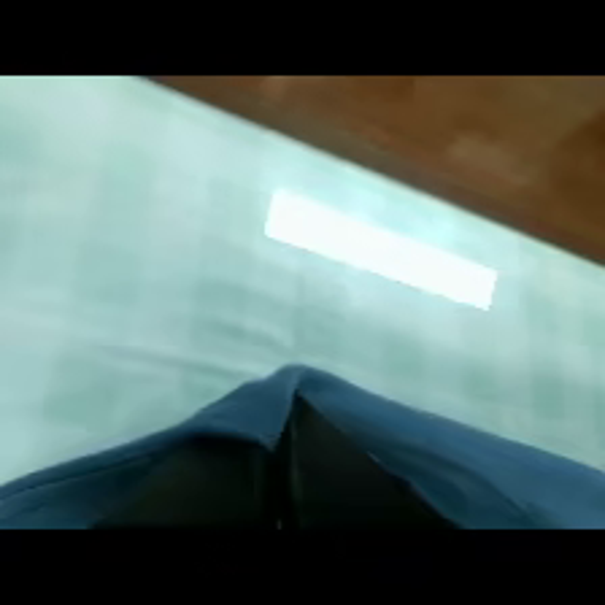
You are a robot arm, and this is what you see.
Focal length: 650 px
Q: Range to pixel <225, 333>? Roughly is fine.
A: Roughly 0.44m
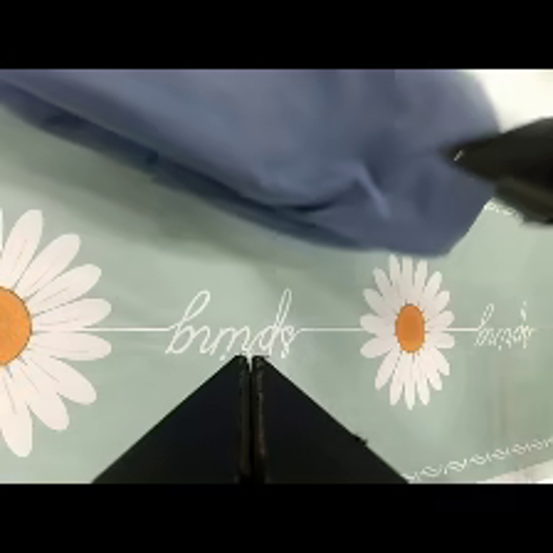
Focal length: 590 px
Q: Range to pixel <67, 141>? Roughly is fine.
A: Roughly 0.31m
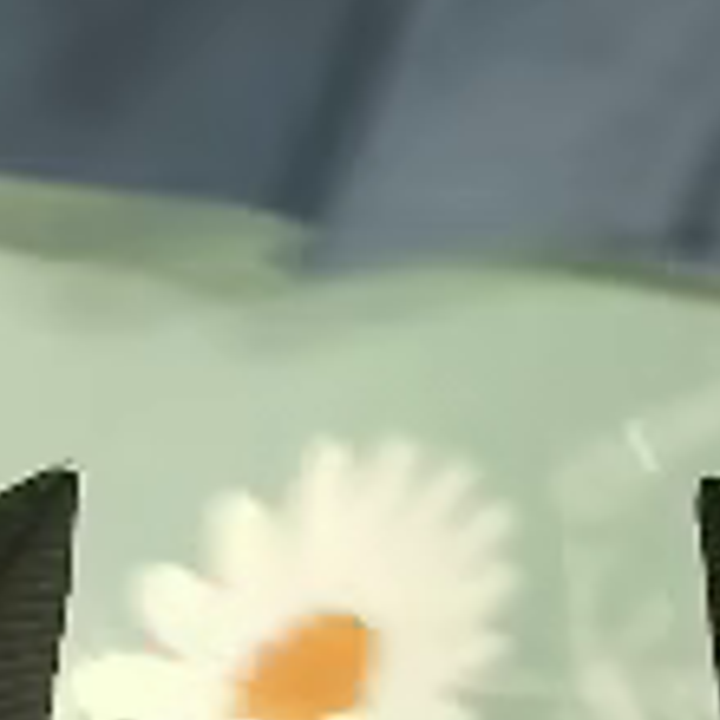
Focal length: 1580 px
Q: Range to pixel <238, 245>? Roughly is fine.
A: Roughly 0.29m
